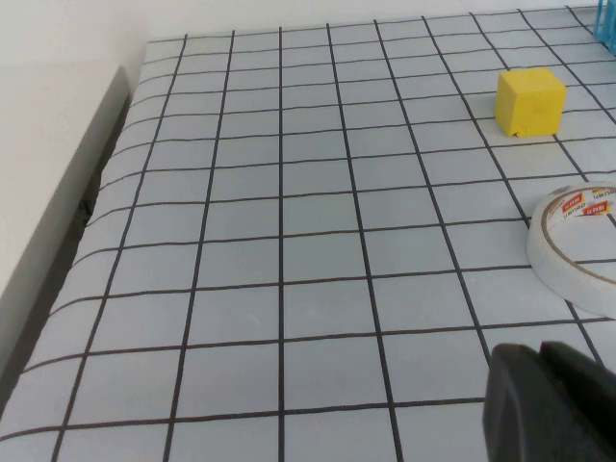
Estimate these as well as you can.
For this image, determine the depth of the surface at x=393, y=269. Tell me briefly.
Estimated at 347 mm.

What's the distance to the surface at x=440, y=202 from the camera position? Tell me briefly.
397 mm or so.

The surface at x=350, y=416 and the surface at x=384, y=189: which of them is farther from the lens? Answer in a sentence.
The surface at x=384, y=189, it's more distant.

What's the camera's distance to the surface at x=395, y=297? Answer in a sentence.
The camera is 328 mm from the surface at x=395, y=297.

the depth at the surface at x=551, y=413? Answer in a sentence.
It's about 85 mm away.

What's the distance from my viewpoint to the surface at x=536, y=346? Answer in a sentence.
I'd estimate 295 mm.

